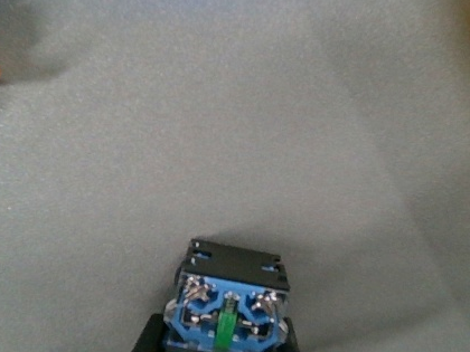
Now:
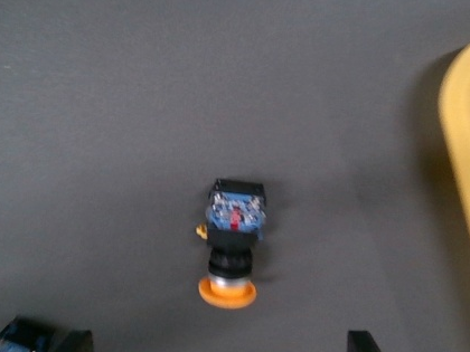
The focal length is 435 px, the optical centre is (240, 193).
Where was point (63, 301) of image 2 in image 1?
out of view
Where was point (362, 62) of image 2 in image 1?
out of view
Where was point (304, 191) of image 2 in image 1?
out of view
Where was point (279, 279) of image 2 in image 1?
[77, 65]
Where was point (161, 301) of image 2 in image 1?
out of view
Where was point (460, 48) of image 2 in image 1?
out of view
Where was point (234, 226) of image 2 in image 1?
out of view
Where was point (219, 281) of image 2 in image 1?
out of view
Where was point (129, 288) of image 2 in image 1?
out of view
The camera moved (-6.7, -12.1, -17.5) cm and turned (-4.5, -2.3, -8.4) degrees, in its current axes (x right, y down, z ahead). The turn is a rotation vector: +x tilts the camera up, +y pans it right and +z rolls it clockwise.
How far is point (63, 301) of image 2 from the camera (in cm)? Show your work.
Same point in image 1: out of view, so can't triangulate
Depth ≈ 32.1 cm
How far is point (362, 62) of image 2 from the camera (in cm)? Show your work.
Same point in image 1: out of view, so can't triangulate
Depth ≈ 26.1 cm
